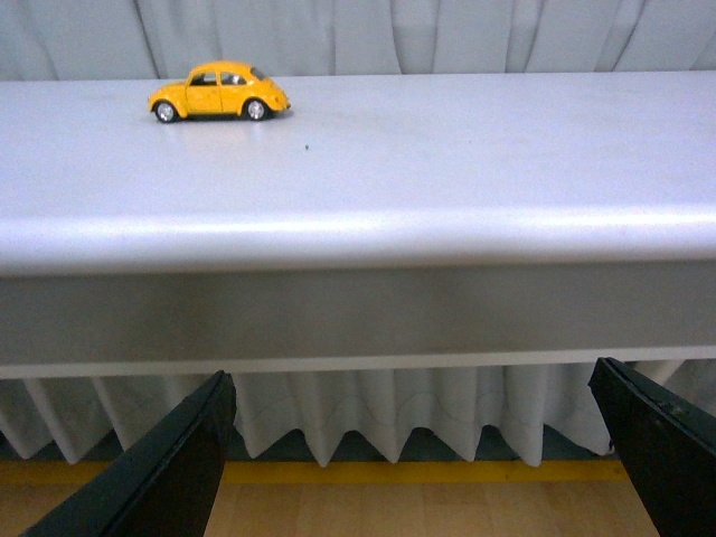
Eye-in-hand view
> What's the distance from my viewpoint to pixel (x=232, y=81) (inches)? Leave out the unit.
15.2
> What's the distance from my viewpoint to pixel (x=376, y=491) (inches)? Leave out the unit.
34.7
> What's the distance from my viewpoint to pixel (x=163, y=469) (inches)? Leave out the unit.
2.8
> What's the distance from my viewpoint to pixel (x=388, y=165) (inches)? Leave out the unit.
11.6
